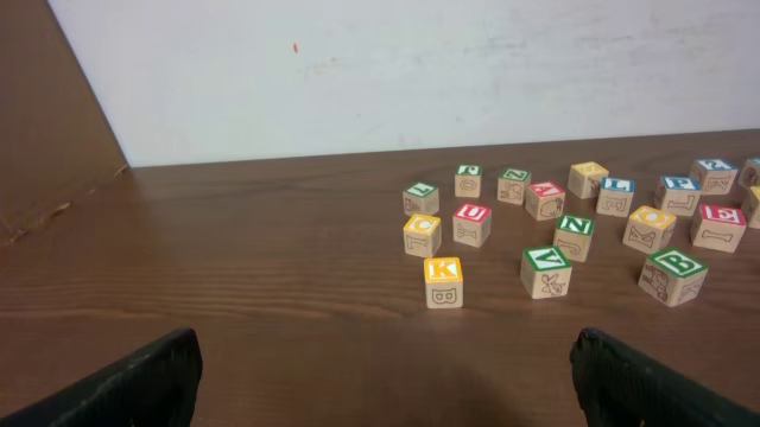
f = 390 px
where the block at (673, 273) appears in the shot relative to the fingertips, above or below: Above
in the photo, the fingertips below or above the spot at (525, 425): Above
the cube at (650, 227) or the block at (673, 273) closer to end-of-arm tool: The block
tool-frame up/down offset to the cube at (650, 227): Down 8.7 cm
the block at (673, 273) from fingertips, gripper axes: Right 21.9 cm, then down 9.4 cm, then forward 16.8 cm
